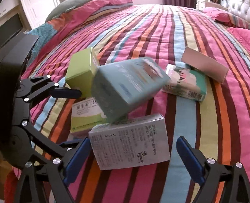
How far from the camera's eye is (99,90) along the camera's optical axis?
109 mm

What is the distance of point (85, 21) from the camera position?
0.571 m

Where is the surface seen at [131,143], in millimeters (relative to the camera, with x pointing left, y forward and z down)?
(-6, 102, 39)

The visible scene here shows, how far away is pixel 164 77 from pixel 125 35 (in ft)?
0.878

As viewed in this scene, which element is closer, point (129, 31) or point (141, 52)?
point (141, 52)

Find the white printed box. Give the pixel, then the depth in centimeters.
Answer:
(130,143), 10.2 centimeters

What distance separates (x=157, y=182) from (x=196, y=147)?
0.066 metres

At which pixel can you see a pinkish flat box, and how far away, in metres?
(204,66), 0.143 metres

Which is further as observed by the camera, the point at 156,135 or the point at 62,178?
the point at 156,135

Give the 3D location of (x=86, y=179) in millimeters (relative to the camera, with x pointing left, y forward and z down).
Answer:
(55, 118, 102)

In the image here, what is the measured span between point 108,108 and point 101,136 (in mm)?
28

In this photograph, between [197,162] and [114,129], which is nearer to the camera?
[197,162]

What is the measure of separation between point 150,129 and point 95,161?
0.089 meters

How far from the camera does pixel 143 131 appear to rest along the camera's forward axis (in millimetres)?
100

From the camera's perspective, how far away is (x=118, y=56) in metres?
0.256

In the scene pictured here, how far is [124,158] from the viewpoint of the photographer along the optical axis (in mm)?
104

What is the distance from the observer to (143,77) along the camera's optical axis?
117 millimetres

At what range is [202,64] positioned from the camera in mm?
144

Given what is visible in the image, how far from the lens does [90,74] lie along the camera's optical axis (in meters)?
0.165
